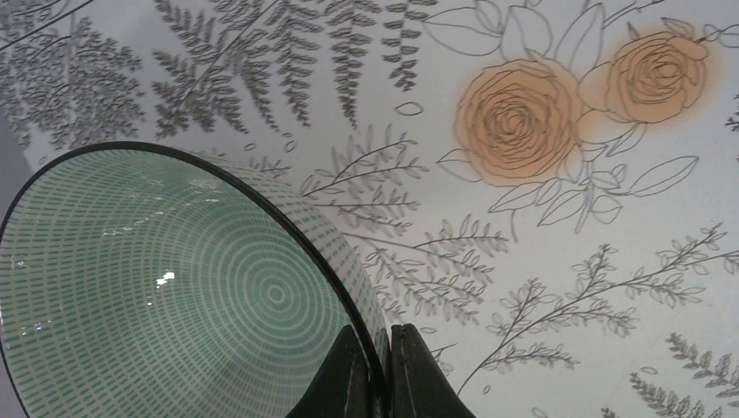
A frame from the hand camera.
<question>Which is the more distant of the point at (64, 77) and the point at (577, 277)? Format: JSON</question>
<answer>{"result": "point at (64, 77)"}</answer>
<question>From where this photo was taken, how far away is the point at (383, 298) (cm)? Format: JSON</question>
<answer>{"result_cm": 14.9}</answer>
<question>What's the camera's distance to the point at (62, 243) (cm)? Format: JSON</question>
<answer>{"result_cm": 12.2}</answer>
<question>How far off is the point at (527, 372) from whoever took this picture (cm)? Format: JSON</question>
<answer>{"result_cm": 14.4}</answer>
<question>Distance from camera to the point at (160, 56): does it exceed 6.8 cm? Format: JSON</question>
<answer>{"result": true}</answer>
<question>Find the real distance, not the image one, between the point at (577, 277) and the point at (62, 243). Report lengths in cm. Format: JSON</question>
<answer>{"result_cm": 17.5}</answer>
